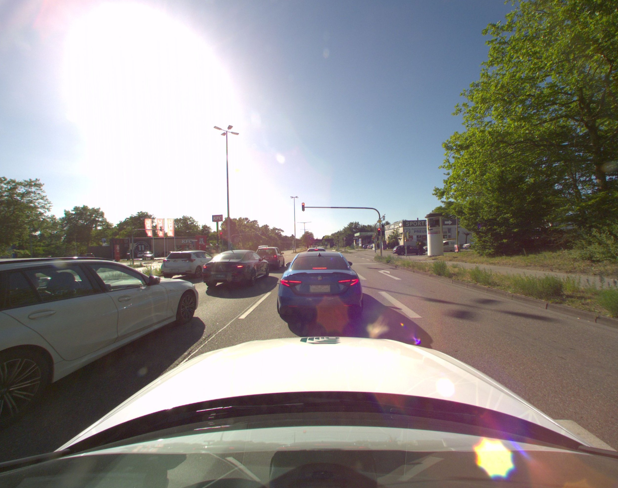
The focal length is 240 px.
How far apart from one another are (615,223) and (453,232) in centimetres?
4925

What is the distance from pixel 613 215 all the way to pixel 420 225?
4731 centimetres

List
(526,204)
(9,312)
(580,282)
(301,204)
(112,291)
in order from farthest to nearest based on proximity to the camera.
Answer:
(301,204) > (526,204) > (580,282) > (112,291) > (9,312)

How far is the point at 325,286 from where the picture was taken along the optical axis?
15.6 feet

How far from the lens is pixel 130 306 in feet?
11.6

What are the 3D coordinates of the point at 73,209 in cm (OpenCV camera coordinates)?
(-7467, -1072, 7880)

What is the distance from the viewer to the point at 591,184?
1112 centimetres

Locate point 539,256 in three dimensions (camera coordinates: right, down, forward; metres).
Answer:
(11.59, 0.61, 11.66)

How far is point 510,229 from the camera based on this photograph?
44.0ft

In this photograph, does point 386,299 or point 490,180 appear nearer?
point 386,299

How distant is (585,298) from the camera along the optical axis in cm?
507

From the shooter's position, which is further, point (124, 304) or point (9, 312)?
point (124, 304)

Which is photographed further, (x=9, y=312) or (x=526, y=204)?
(x=526, y=204)

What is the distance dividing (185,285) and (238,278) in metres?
3.89

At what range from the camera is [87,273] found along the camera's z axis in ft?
10.4

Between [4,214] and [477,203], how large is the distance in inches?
1553

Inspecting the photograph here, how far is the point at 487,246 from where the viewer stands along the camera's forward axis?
16.1m

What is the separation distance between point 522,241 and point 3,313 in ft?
62.6

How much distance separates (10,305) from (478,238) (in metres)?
18.9

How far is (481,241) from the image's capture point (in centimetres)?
1507

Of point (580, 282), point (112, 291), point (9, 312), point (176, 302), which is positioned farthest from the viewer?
point (580, 282)

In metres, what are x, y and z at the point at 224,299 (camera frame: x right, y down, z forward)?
(-2.47, 1.62, 7.16)

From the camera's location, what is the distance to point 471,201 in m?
15.6
